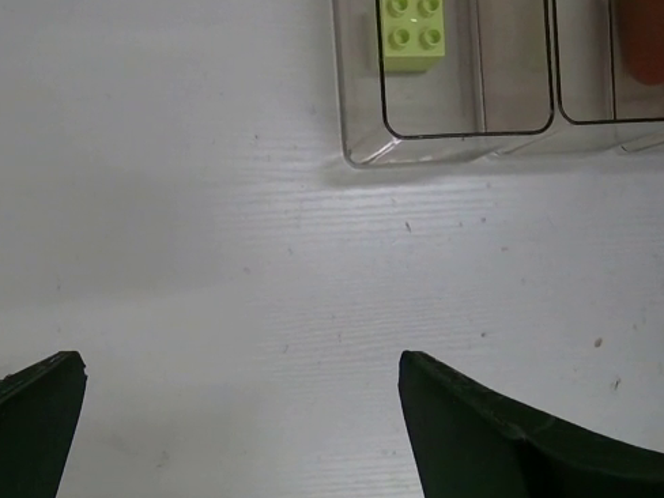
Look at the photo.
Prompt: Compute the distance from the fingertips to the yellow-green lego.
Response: Approx. 8.3 inches

